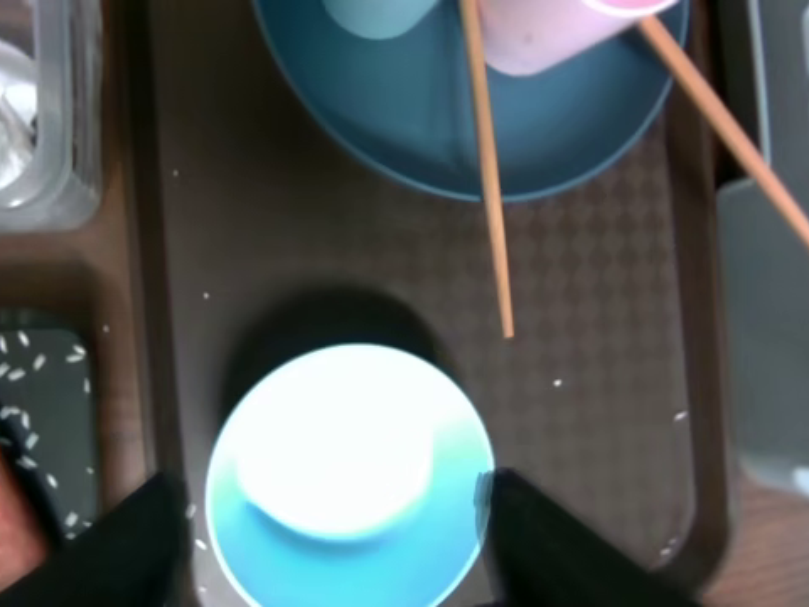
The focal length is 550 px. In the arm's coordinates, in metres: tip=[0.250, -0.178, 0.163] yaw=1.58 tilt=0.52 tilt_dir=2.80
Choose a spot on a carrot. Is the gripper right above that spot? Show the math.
Carrot: pixel (12, 545)
Spot straight below the gripper: (265, 399)
Gap right in the picture: about -0.101 m
Gap up in the picture: about -0.061 m
Picture right, in the arm's axes = (cos(yaw), sin(yaw)) = (cos(1.58), sin(1.58)) = (-0.009, 1.000)
Picture up, in the arm's axes = (-sin(yaw), cos(yaw)) = (-1.000, -0.009)
Move = gap right * picture right + gap up * picture up = -0.101 * (-0.009, 1.000) + (-0.061) * (-1.000, -0.009) = (0.062, -0.100) m
New position = tip + move = (0.250, -0.178) + (0.062, -0.100) = (0.312, -0.278) m
Distance to move = sqrt(0.062^2 + (-0.100)^2) = 0.118 m
Lined up (within 0.02 m)? 0.118 >= 0.02, so no
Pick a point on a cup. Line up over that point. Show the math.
Cup: pixel (540, 32)
Spot straight below the gripper: (265, 399)
Gap right in the picture: about 0.110 m
Gap up in the picture: about 0.152 m
Picture right, in the arm's axes = (cos(yaw), sin(yaw)) = (cos(1.58), sin(1.58)) = (-0.009, 1.000)
Picture up, in the arm's axes = (-sin(yaw), cos(yaw)) = (-1.000, -0.009)
Move = gap right * picture right + gap up * picture up = 0.110 * (-0.009, 1.000) + 0.152 * (-1.000, -0.009) = (-0.153, 0.109) m
New position = tip + move = (0.250, -0.178) + (-0.153, 0.109) = (0.097, -0.069) m
Distance to move = sqrt((-0.153)^2 + 0.109^2) = 0.188 m
Lined up already (within 0.02 m)? 0.188 >= 0.02, so no
